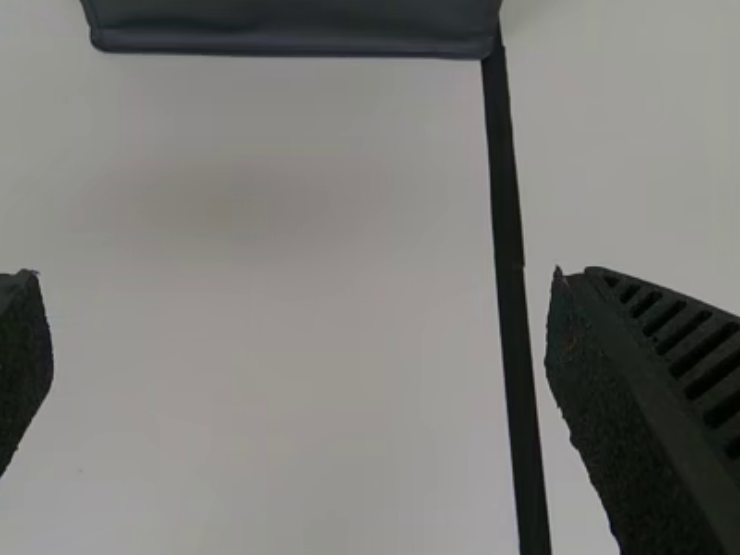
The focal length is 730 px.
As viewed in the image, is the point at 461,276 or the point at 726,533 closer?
the point at 726,533

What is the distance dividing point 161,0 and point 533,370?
351 mm

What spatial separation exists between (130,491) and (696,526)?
1.289 ft

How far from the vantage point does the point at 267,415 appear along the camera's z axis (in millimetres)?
432

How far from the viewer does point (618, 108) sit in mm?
522

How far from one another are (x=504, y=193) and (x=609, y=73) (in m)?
0.133

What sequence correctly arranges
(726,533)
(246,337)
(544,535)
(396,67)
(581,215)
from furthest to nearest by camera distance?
(396,67), (581,215), (246,337), (544,535), (726,533)

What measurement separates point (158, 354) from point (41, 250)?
10.8cm

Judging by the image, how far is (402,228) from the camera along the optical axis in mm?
480

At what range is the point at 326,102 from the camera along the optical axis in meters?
0.515

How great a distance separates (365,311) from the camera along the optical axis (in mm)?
458

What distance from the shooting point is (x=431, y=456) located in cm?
42.7

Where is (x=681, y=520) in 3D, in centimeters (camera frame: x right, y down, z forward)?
(3.1, 2.4, 7.4)

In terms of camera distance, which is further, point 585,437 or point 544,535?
point 544,535

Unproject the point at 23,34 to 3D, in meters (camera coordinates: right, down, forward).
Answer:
(-0.262, -0.183, 0.530)

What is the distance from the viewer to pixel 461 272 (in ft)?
1.543

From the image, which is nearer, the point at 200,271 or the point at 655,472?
the point at 655,472

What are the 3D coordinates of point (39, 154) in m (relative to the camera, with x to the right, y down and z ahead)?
(-0.229, -0.085, 0.492)

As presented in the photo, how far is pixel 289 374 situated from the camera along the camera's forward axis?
1.448ft

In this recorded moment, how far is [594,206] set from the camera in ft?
1.611

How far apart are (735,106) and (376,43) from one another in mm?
265

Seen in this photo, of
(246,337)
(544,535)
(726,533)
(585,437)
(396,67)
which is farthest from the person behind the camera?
(396,67)

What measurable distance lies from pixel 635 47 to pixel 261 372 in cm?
36.6
